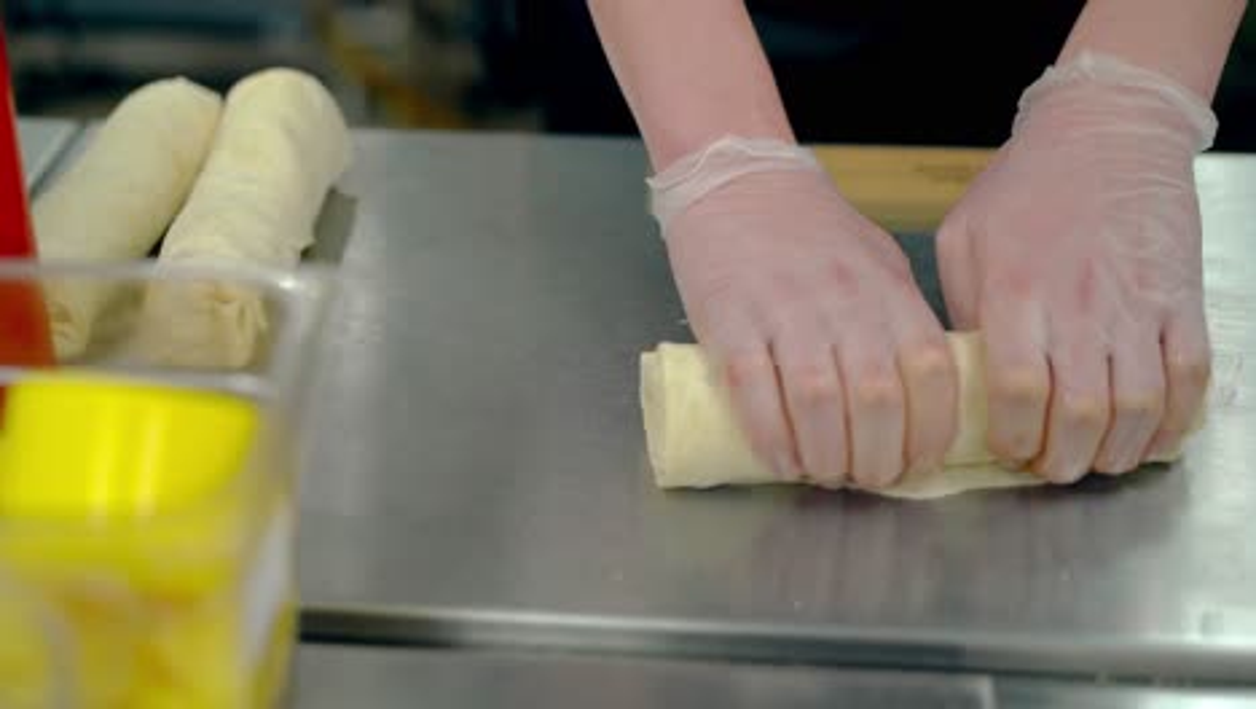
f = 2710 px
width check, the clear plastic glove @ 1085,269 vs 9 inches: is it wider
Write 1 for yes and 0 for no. 0
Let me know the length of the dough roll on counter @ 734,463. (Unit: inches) 7.6 inches.
